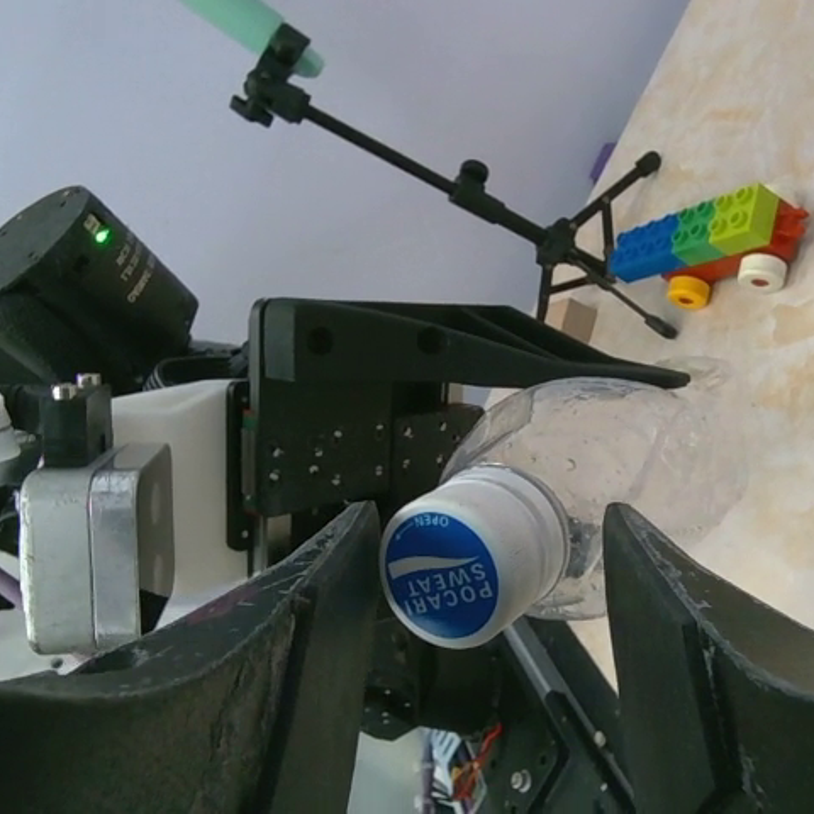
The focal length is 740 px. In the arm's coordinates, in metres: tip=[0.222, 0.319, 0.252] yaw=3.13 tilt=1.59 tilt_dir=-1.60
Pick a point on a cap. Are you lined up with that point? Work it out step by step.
Cap: at (473, 541)
Where the gripper would land if lowered straight down: (552, 537)
Gap right in the picture ≈ 0.007 m (measured in the arm's xy plane; from this camera angle, the point appears left of the landing spot)
Gap up in the picture ≈ -0.014 m
Picture right, in the arm's axes = (cos(yaw), sin(yaw)) = (cos(3.13), sin(3.13)) = (-1.000, 0.012)
Picture up, in the arm's axes = (-sin(yaw), cos(yaw)) = (-0.012, -1.000)
Move = gap right × picture right + gap up × picture up = 0.007 × (-1.000, 0.012) + (-0.014) × (-0.012, -1.000) = (-0.007, 0.014) m
Goal = tip + move = (0.222, 0.319) + (-0.007, 0.014) = (0.215, 0.333) m
Distance to move = √((-0.007)² + 0.014²) = 0.016 m
Lined up (within 0.02 m)? 0.016 < 0.02, so yes
